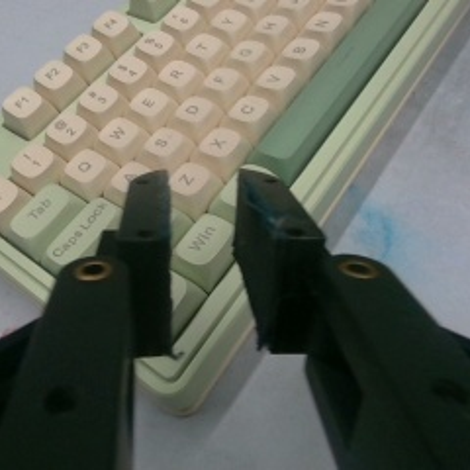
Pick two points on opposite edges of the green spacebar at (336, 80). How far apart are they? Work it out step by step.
Physical span ≈ 1.7 cm
Endpoints: (320, 68), (356, 95)
Span in the image = √((356 - 320)² + (95 - 68)²) = 45 px
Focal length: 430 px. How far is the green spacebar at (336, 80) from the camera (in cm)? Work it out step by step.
Depth = focal length · physical span / span in the image = 430 · 1.7 / 45 = 16.2 cm
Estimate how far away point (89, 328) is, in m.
0.065
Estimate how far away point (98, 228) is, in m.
0.143
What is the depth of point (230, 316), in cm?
12.8
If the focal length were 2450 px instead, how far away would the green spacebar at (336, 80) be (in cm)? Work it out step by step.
Depth = focal length · physical span / span in the image = 2450 · 1.7 / 45 = 92.6 cm
